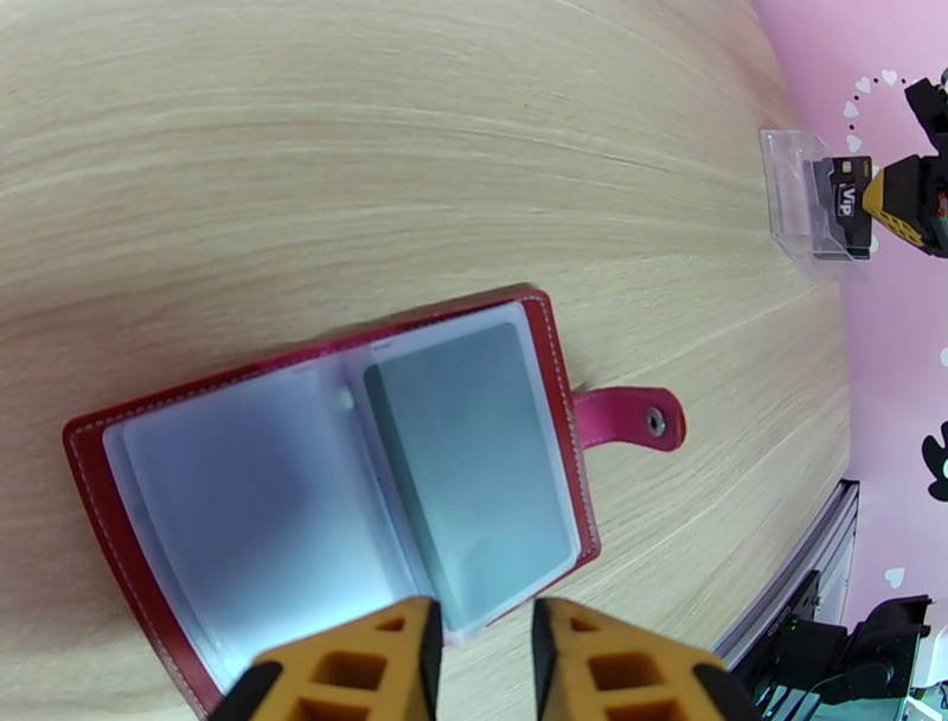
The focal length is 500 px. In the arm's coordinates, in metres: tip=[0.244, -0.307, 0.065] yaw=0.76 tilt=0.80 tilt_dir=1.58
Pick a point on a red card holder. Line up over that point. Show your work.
Red card holder: pixel (644, 416)
Spot straight below the gripper: (383, 555)
Gap right in the image: about 0.085 m
Gap up in the image: about 0.038 m
Image right, in the arm's axes = (cos(yaw), sin(yaw)) = (cos(0.76), sin(0.76)) = (0.725, 0.689)
Image up, in the arm's axes = (-sin(yaw), cos(yaw)) = (-0.689, 0.725)
Move = gap right * image right + gap up * image up = 0.085 * (0.725, 0.689) + 0.038 * (-0.689, 0.725) = (0.035, 0.086) m
New position = tip + move = (0.244, -0.307) + (0.035, 0.086) = (0.279, -0.221) m
Distance to move = sqrt(0.035^2 + 0.086^2) = 0.093 m
Already lined up (within 0.02 m)? 0.093 >= 0.02, so no
